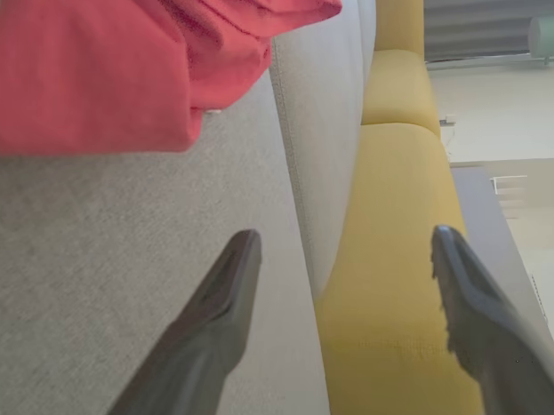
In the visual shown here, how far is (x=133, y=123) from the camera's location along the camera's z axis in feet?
0.456

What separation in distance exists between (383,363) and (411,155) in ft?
2.697

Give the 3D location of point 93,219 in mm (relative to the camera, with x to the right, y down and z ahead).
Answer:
(-69, 4, 178)

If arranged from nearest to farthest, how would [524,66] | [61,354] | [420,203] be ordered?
[61,354]
[420,203]
[524,66]

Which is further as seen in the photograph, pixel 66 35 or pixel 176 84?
pixel 176 84

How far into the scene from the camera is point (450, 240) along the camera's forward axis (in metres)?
0.094

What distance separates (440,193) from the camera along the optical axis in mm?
1222

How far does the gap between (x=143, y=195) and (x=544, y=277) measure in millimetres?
1845

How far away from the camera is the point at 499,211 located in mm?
1621

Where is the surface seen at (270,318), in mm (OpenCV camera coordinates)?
(-4, 89, 353)

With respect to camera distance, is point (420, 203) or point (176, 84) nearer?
point (176, 84)

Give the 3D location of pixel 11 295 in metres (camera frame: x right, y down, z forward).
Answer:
(-0.082, 0.027, 0.147)

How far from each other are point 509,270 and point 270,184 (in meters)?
1.253

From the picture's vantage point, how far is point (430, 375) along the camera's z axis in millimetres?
804

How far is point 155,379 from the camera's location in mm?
71

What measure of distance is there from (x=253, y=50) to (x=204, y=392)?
133 mm

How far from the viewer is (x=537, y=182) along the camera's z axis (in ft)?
6.376

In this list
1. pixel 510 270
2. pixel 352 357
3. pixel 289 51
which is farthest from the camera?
pixel 510 270

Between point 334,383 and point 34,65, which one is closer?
point 34,65

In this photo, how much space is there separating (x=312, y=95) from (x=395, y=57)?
2.075 meters

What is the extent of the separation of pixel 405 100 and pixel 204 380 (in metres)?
1.936

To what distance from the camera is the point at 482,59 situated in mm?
3407

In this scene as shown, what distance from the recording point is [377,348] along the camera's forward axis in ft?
2.672
